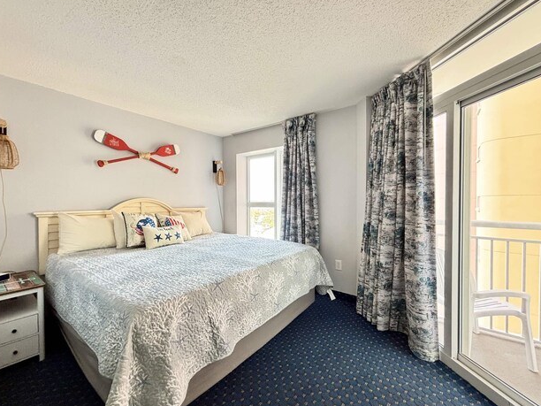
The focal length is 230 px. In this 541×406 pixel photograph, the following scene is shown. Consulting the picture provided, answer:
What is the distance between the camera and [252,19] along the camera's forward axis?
1.42 meters

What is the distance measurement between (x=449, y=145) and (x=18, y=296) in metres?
3.49

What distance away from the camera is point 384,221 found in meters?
2.05

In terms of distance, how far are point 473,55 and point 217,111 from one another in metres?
2.46

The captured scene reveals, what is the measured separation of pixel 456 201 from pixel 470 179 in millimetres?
191

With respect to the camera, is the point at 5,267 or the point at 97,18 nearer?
the point at 97,18

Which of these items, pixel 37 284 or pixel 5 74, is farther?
pixel 5 74

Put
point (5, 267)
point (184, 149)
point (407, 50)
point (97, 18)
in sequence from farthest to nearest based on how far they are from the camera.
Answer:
point (184, 149), point (5, 267), point (407, 50), point (97, 18)

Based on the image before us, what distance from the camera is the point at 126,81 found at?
2.15 meters

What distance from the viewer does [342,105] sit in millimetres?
2739

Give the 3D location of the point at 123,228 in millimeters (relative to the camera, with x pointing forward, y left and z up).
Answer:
(2451, 1586, -279)

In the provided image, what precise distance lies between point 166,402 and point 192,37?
2117mm

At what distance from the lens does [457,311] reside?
1.66 m

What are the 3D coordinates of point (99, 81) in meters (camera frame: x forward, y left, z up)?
(2.15, 1.60, 1.13)

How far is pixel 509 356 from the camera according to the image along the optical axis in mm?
1705

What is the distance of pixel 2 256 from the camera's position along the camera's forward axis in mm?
2021

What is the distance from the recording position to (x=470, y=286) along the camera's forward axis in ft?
5.63

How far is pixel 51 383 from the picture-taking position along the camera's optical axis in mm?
1466

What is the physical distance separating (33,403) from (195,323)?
111cm

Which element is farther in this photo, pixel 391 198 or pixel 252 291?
pixel 391 198

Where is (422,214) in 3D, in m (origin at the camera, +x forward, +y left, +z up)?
(1.77, -1.18, -0.09)

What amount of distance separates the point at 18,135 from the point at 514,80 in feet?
12.5

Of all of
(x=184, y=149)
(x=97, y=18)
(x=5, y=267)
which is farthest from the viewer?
(x=184, y=149)
